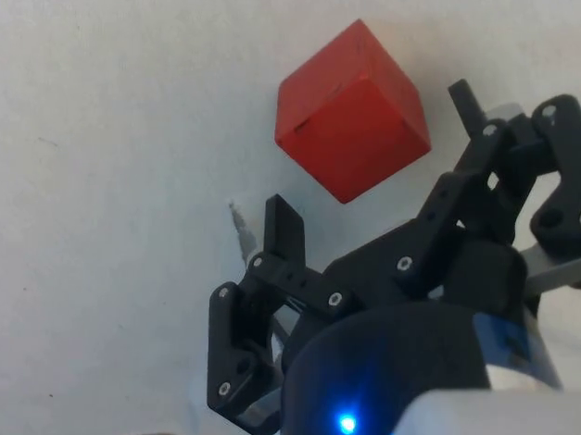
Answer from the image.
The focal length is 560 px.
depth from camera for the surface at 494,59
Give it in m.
About 0.265m.
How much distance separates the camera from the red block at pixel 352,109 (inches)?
The depth is 9.0in.
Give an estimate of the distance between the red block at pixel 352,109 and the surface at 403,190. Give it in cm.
It's about 10.3cm.
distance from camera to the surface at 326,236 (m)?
I'd say 0.346m.
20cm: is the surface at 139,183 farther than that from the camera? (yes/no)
Yes
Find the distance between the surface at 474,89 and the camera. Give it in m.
0.276m, roughly.
